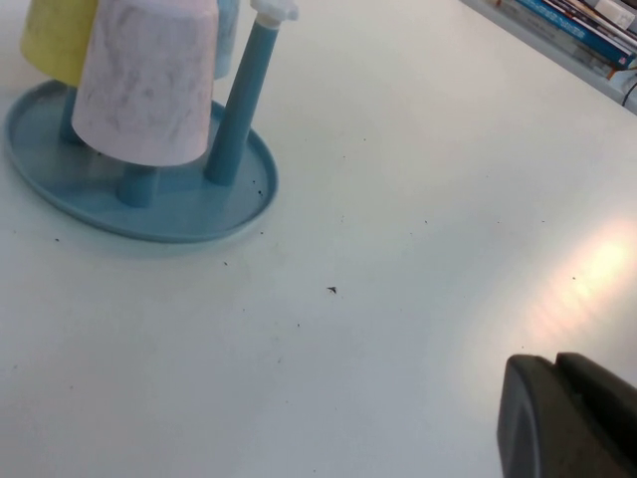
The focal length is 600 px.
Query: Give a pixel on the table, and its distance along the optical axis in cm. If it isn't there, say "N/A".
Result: column 398, row 199, 54.0 cm
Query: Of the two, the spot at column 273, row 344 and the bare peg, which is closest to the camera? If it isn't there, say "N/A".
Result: the spot at column 273, row 344
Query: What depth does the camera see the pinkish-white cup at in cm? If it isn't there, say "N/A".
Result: 32.2 cm
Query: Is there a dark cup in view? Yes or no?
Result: no
